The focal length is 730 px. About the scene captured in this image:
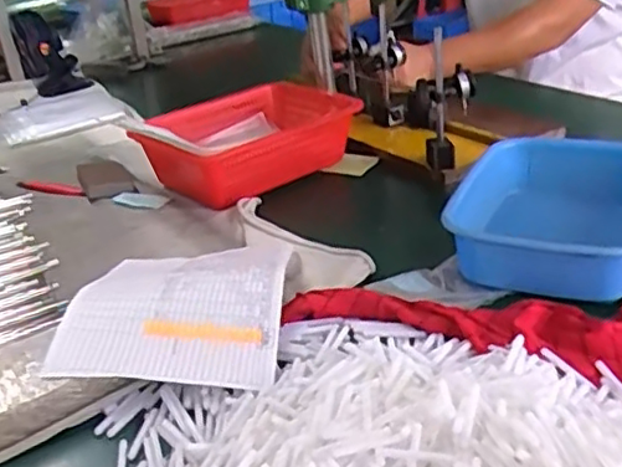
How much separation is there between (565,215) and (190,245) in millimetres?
460

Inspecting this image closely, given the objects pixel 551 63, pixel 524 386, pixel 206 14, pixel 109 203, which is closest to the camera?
pixel 524 386

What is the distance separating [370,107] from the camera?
4.040 feet

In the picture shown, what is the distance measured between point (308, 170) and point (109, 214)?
0.950 ft

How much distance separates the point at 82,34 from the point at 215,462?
1330 millimetres

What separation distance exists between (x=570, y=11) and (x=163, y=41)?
3.402ft

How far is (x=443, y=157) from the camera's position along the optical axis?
1003 mm

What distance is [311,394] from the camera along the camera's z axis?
0.590 m

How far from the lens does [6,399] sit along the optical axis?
0.587 meters

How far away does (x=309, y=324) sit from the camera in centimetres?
71.2

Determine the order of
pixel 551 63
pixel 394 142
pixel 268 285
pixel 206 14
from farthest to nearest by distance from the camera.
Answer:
pixel 206 14 → pixel 551 63 → pixel 394 142 → pixel 268 285

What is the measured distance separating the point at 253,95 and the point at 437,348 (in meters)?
0.633

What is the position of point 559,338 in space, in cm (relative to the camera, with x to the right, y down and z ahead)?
(22.4, 9.5, 67.0)

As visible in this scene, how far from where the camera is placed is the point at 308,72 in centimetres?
127.5

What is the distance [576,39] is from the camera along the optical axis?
142.6cm

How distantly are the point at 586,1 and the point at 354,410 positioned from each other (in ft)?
3.430

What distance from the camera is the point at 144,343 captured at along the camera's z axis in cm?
65.7

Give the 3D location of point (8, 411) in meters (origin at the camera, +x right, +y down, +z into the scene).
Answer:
(-0.246, 0.145, 0.581)

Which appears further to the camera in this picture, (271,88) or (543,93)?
(543,93)

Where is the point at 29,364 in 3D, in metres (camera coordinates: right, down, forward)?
(-0.249, 0.116, 0.633)

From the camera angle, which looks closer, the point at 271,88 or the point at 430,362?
the point at 430,362

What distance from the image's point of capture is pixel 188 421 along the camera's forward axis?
60.4 centimetres

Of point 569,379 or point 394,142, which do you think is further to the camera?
point 394,142
